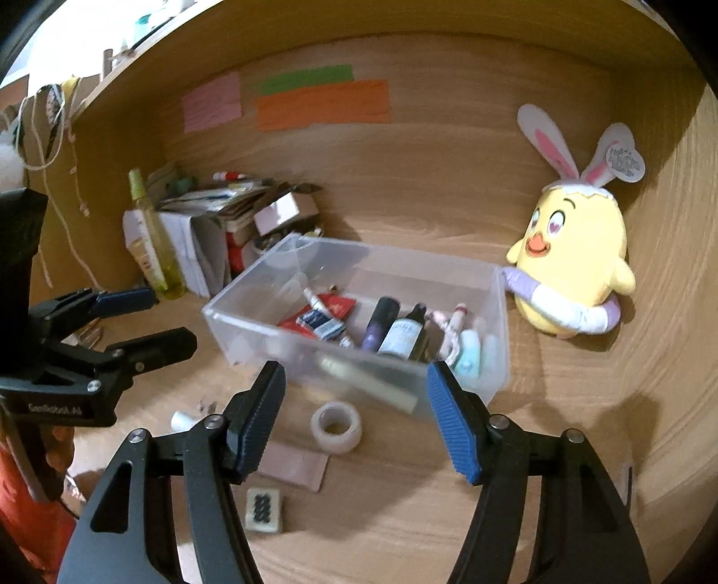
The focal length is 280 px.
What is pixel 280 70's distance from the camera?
29.7cm

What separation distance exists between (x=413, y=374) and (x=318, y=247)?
0.214 meters

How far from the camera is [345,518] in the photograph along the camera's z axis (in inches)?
5.98

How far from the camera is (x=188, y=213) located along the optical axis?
31.6 centimetres

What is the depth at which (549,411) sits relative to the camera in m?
0.199

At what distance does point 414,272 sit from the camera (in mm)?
311

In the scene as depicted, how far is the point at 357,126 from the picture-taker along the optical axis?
33.0 cm

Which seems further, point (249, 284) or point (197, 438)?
point (249, 284)

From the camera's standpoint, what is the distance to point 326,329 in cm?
26.8

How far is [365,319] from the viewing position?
32.4 cm

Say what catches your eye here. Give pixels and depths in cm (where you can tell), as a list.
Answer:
- yellow chick plush [575, 265]: 20.3 cm
- clear plastic bin [498, 315]
- small mahjong tile [264, 515]: 14.0 cm

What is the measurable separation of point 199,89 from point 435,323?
0.550 metres

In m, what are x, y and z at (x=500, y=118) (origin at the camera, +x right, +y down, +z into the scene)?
(0.187, -0.229, 0.262)

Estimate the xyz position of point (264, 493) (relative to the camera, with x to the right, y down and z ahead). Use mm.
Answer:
(-64, 139, 155)

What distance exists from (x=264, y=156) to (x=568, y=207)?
43.1 centimetres

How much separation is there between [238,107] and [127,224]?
0.930 feet

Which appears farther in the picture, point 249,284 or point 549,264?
point 249,284

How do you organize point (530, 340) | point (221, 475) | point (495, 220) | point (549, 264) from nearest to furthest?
point (221, 475) < point (549, 264) < point (530, 340) < point (495, 220)
